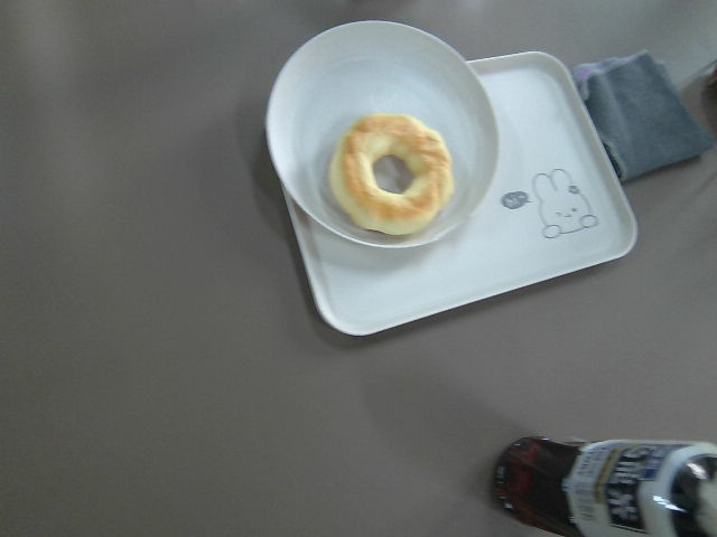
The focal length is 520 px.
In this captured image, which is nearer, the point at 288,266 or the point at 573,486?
the point at 573,486

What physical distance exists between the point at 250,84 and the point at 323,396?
0.886ft

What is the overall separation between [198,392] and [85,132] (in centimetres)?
22.2

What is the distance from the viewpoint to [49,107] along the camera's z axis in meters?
0.407

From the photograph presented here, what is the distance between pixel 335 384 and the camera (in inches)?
15.50

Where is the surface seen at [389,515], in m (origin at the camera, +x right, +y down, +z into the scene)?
(0.022, 0.176, 0.376)

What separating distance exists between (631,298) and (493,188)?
15.9 centimetres

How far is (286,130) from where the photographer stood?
42.1 cm

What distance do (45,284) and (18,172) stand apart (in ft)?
0.299

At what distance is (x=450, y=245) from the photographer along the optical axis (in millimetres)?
446

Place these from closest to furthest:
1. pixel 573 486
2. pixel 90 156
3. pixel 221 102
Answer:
pixel 573 486 < pixel 90 156 < pixel 221 102

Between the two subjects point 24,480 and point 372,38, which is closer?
point 24,480

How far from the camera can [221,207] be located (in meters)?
0.413

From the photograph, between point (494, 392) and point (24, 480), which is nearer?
point (24, 480)

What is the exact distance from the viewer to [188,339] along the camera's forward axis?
0.380 m

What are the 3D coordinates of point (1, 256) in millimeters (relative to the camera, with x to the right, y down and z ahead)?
(-255, -11, 370)

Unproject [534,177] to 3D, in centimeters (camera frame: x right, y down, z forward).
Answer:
(16.3, -8.8, 48.4)

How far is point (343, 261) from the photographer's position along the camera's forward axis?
0.420m

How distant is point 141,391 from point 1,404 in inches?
3.45

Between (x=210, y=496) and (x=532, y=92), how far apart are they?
45.5 cm

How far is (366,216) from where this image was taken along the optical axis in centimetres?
40.7

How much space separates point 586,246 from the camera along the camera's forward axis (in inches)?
18.68

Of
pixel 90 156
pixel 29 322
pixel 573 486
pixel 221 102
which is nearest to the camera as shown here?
pixel 573 486
